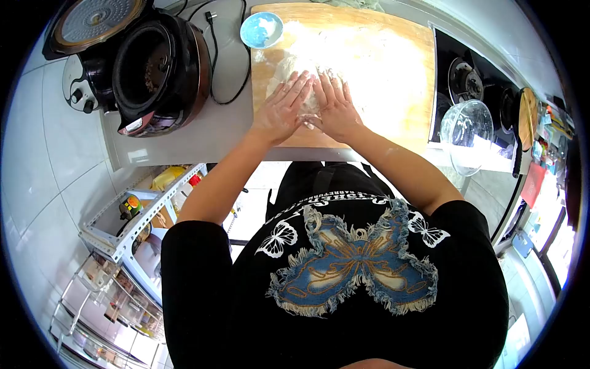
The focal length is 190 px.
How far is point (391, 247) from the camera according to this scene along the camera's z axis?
0.178 metres

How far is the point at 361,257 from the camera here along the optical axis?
0.560ft

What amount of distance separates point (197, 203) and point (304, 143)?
357 mm

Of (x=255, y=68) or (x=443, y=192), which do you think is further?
(x=255, y=68)

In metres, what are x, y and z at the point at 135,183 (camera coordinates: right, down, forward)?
(-0.783, 0.001, 0.710)

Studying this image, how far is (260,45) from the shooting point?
40.0cm

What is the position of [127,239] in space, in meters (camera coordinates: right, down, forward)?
(-0.503, 0.174, 0.395)

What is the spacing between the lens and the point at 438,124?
49.4cm

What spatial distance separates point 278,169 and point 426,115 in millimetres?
1125

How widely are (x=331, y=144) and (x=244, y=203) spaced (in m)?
1.216

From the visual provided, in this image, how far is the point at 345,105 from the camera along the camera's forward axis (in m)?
0.398

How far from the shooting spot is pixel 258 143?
1.222 ft

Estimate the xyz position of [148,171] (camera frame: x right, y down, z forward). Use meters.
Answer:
(-0.768, -0.062, 0.794)

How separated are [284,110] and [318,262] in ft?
1.009

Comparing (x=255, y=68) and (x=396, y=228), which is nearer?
(x=396, y=228)

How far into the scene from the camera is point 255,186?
1.494 metres

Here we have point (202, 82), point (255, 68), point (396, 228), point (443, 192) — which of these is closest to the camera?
point (396, 228)

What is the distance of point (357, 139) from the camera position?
0.368 m

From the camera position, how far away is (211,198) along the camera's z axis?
0.336m

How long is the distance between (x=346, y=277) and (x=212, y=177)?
0.948 feet

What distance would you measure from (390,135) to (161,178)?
3.021 feet

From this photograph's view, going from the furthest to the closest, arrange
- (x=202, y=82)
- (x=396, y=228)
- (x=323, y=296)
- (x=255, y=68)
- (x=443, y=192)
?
(x=255, y=68)
(x=202, y=82)
(x=443, y=192)
(x=396, y=228)
(x=323, y=296)
